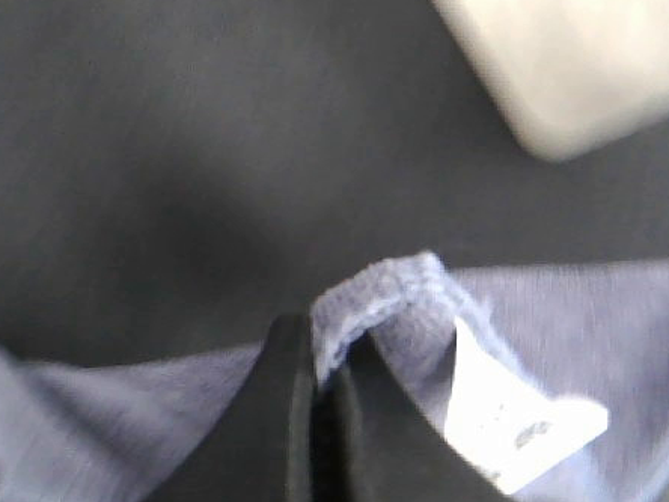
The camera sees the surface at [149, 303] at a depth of 0.418m.
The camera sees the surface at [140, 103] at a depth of 0.439m.
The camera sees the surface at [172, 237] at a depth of 0.430m.
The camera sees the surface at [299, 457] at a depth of 0.083m.
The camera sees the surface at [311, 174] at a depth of 0.465m.
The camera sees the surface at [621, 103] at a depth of 0.446m.
